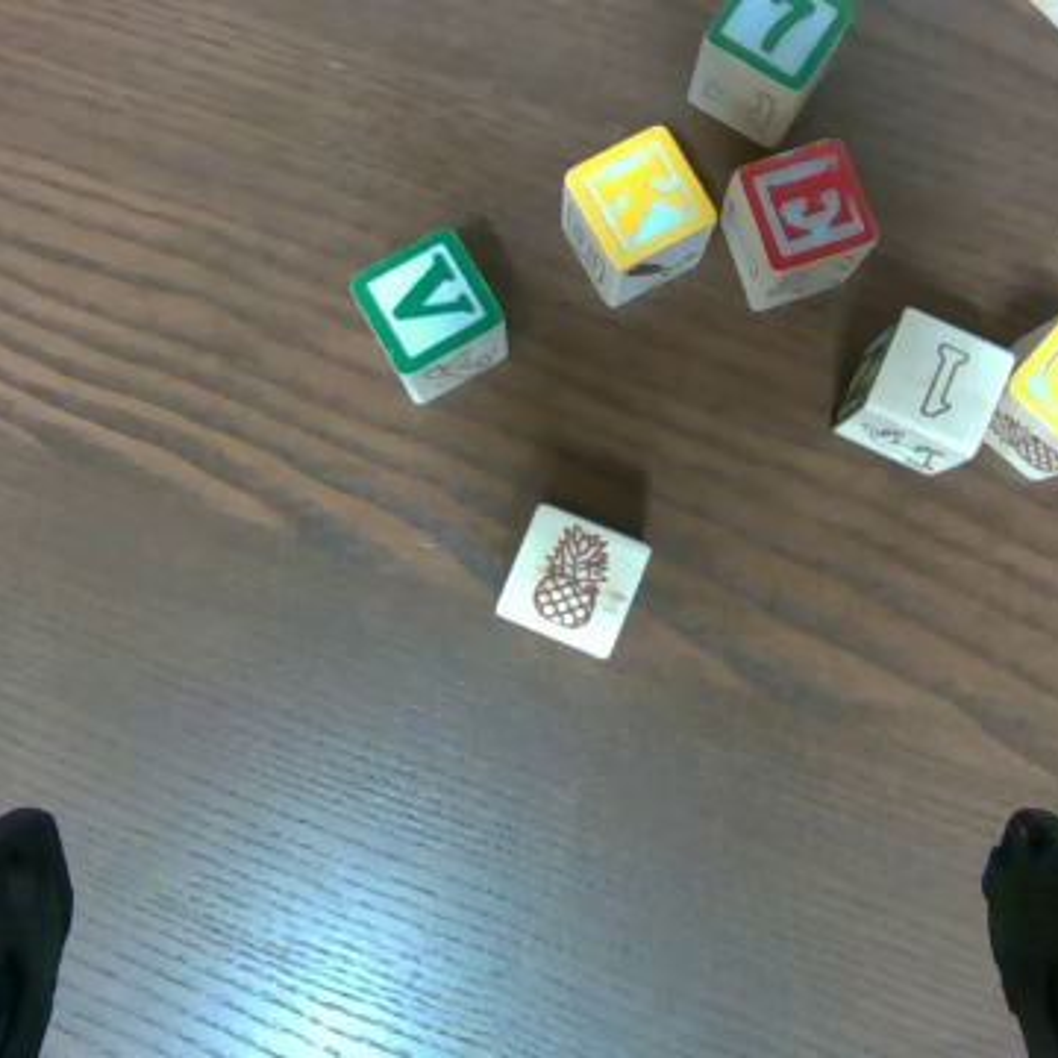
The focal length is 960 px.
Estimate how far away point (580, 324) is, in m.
0.271
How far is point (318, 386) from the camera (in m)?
0.270
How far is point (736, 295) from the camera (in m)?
0.271
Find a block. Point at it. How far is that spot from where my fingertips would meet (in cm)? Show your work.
Where the fingertips would meet: pixel (509, 868), depth ≈ 9.5 cm
Block: pixel (639, 207), depth ≈ 24.2 cm
Ahead = object depth − fingertip depth = 24.2 − 9.5 = 14.7 cm
Right of the fingertips ≈ 3.2 cm
Down from the fingertips ≈ -11.6 cm
Straight-line distance = √(ahead² + right² + down²) = √(14.7² + 3.2² + (-11.6)²) = 19.0 cm
